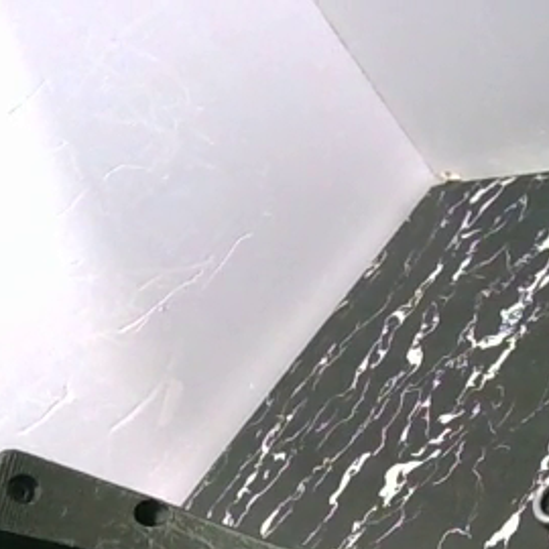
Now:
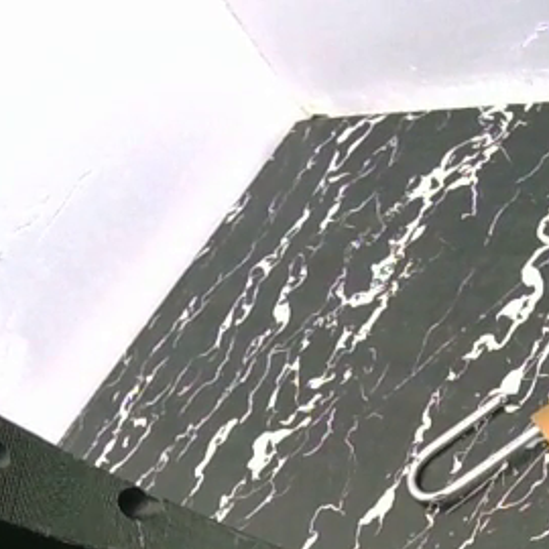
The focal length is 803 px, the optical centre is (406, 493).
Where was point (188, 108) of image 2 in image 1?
[334, 176]
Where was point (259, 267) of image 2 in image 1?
[394, 316]
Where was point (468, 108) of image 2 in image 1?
out of view
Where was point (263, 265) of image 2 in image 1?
[398, 314]
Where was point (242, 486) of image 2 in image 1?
[374, 513]
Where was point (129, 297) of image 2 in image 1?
[273, 346]
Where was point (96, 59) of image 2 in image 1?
[257, 135]
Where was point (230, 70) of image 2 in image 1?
[373, 141]
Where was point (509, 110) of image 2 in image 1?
out of view
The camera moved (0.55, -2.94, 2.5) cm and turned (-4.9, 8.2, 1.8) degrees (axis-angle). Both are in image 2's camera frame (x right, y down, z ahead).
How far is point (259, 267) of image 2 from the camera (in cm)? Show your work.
In image 1: (394, 316)
Lens distortion: small
Without the rotation = (394, 316) rotated by (4.9, -8.2, -1.8) degrees = (269, 242)
Disparity in y = 242 - 267 = -25 px
Pixels from centre = 242 - 493 = -251 px
Depth = (focal length × move down - pixels from centre × move ahead) / disparity = (803 × (-2.94) - (-251) × 2.5) / (-25) = (-2360.82 - (-627.5)) / (-25) = -1733.32 / (-25) = 69.3 cm
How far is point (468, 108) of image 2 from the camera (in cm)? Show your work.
In image 1: out of view, so can't triangulate
Estimated depth ≈ 67.2 cm
